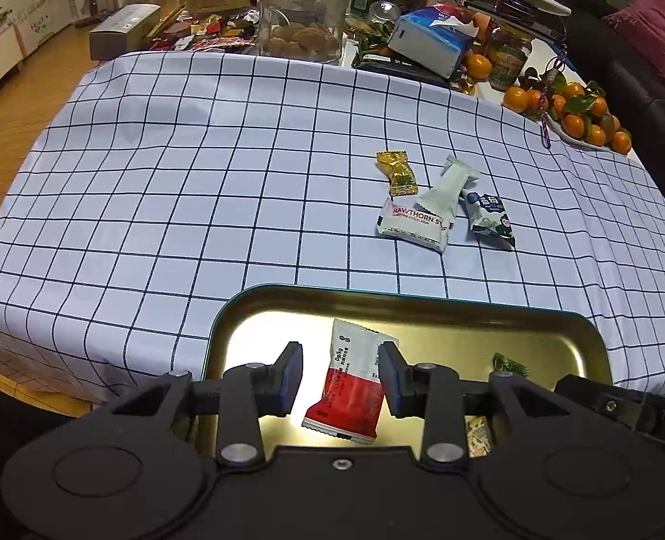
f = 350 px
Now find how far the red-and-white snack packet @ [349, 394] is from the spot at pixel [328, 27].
17.2 inches.
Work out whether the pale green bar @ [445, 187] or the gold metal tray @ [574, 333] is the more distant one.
The pale green bar.
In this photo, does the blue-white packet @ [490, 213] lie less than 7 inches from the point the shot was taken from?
No.
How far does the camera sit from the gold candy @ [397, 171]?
12.4 inches.
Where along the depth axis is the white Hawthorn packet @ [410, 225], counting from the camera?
11.2 inches.
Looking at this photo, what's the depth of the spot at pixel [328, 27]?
15.1 inches.
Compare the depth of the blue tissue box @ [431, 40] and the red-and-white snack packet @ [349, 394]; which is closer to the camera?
The red-and-white snack packet.
